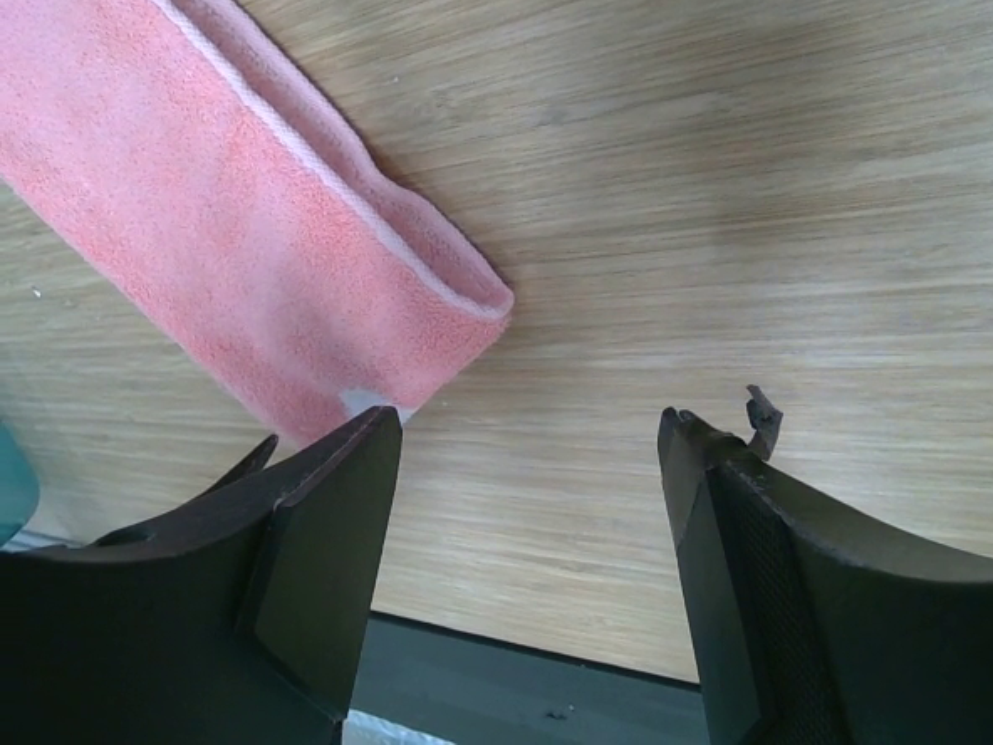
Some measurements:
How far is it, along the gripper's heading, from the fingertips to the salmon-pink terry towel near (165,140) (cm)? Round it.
11
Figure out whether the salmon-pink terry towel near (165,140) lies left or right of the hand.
left
